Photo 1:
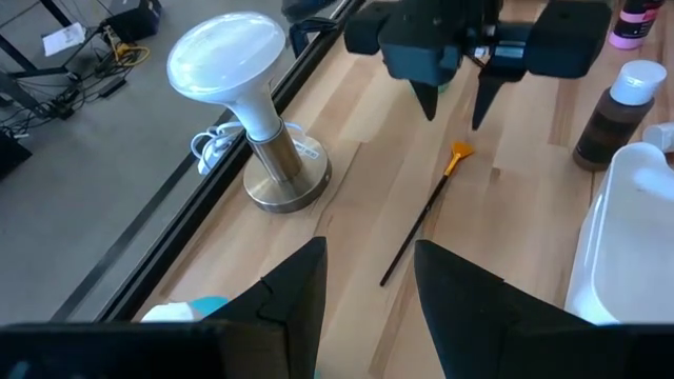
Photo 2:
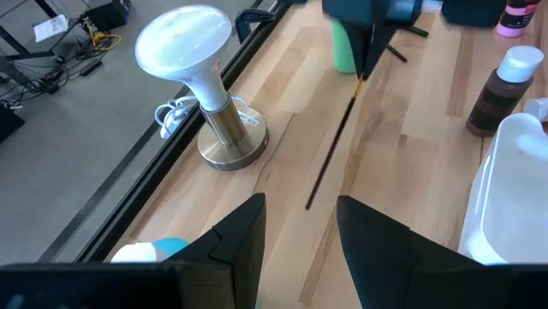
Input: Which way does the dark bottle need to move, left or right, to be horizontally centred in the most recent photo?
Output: Left
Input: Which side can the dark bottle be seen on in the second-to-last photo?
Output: Right
